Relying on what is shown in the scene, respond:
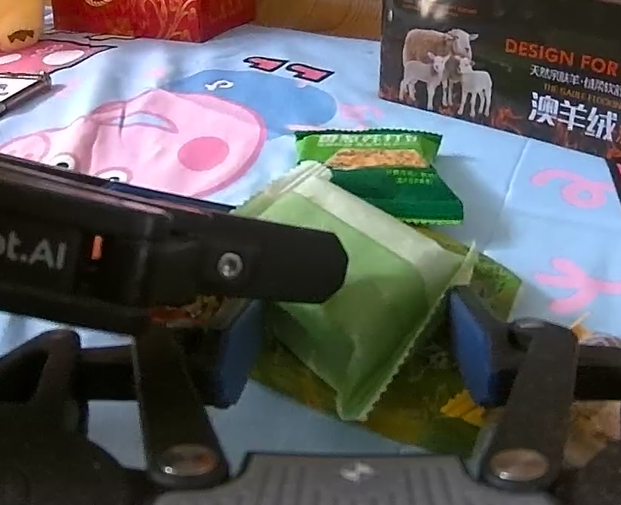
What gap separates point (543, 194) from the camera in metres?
0.242

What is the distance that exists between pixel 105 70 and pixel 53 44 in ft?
0.471

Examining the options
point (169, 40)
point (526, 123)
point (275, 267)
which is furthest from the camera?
point (169, 40)

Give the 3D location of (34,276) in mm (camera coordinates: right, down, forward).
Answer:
(-39, 5, 74)

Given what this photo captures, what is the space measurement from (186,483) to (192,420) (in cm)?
1.2

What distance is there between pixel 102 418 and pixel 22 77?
33.0 cm

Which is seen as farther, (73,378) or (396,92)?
(396,92)

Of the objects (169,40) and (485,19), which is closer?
(485,19)

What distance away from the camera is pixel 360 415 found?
13.1cm

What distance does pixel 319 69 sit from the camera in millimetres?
392

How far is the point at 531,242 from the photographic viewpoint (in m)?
0.213

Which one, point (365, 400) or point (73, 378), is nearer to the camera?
point (73, 378)

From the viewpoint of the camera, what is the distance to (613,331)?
0.168 meters

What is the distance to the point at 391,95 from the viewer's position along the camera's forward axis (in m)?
0.338

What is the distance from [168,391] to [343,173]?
0.485 feet

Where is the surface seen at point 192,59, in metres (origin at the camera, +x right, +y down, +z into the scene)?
(-0.093, -0.145, 0.406)

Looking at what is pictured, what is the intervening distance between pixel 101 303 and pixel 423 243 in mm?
88

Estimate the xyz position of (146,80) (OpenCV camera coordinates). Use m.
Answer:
(-0.117, -0.118, 0.369)

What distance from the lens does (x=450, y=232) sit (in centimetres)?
22.0

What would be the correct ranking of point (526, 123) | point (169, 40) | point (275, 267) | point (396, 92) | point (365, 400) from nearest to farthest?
1. point (275, 267)
2. point (365, 400)
3. point (526, 123)
4. point (396, 92)
5. point (169, 40)

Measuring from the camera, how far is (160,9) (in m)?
0.471

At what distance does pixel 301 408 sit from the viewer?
6.12 inches
